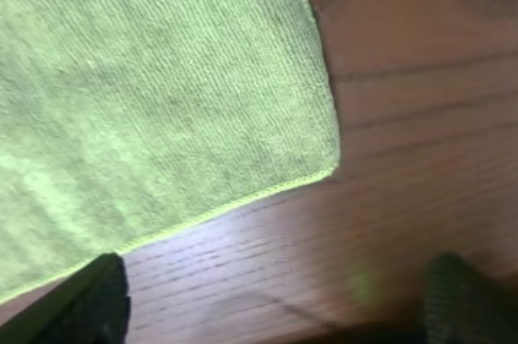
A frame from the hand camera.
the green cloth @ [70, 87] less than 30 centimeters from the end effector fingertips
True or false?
True

